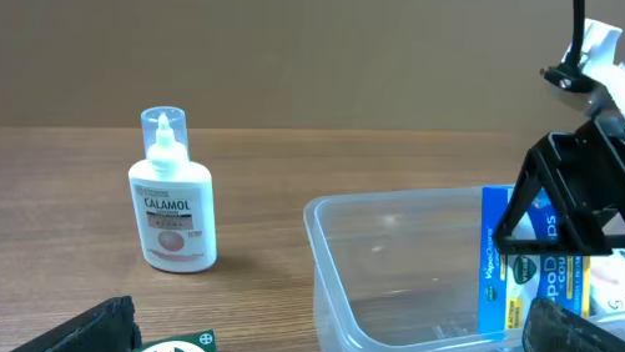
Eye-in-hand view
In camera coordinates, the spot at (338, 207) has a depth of 29.8cm.
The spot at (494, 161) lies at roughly 57.8cm from the camera.
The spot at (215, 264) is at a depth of 36.2cm.
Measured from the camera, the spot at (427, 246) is 33.5cm away.
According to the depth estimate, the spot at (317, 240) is 24.5cm from the camera.
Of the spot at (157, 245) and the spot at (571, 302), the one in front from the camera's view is the spot at (571, 302).
